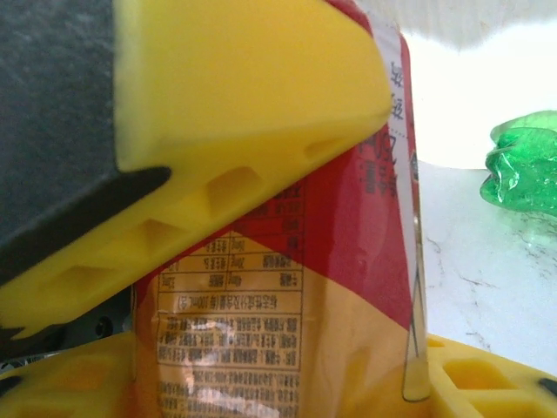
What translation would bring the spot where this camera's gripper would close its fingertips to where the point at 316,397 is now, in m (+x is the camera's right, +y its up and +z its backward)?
(0.006, 0.006, 0.037)

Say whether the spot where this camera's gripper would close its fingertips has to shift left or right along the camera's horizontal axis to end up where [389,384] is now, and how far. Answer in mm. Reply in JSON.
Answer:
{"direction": "right", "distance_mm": 18}

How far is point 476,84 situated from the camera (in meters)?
0.24

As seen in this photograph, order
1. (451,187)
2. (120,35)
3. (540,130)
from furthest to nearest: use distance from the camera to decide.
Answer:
(451,187), (540,130), (120,35)

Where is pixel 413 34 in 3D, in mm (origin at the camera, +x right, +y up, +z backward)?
(95, 124, -237)

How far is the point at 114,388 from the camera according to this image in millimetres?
60

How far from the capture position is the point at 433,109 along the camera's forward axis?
0.28m

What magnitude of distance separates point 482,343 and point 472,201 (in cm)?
12.2

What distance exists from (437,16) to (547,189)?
0.14m

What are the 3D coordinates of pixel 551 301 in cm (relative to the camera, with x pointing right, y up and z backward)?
(17.9, -5.9, -22.2)

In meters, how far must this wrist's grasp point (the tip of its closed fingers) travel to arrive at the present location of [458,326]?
0.19

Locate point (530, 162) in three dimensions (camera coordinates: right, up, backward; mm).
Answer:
(172, 34, -231)

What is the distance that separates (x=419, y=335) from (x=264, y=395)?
0.03 m

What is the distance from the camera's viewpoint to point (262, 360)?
5.7 centimetres

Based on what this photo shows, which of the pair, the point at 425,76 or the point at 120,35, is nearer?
the point at 120,35

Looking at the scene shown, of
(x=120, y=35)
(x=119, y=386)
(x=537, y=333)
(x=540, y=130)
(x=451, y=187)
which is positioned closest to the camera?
(x=120, y=35)

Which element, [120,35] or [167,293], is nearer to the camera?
[120,35]

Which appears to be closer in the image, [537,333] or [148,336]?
[148,336]

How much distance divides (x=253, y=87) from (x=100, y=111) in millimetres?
18

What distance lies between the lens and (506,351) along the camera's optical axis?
215mm

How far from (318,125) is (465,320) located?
241 millimetres

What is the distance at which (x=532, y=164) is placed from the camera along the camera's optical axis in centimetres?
23.0

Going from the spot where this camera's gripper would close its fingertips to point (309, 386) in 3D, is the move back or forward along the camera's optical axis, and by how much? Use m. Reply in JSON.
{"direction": "back", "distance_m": 0.037}

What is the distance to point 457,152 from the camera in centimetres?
30.5

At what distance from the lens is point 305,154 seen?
2.11 inches

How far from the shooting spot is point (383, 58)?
0.06 meters
